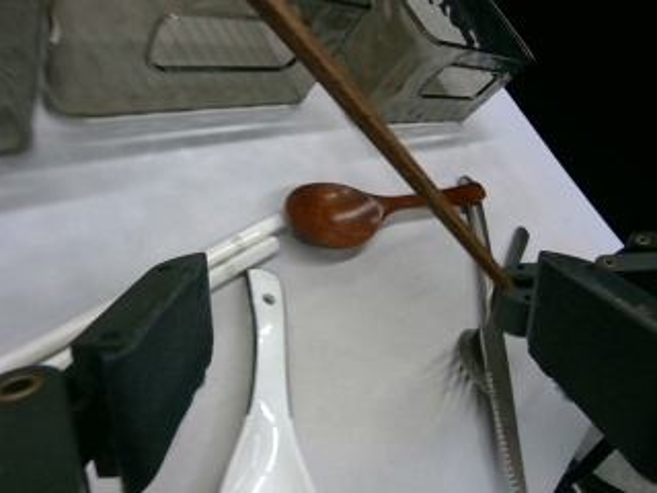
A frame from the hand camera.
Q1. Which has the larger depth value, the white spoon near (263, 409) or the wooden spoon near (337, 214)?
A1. The wooden spoon

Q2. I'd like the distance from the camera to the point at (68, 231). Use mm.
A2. Roughly 177 mm

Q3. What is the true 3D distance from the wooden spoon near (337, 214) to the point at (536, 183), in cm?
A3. Roughly 27.7 cm

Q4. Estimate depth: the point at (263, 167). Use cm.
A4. Roughly 24.8 cm

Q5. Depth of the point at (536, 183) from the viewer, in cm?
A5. Roughly 42.5 cm

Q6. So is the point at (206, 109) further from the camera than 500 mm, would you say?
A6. No

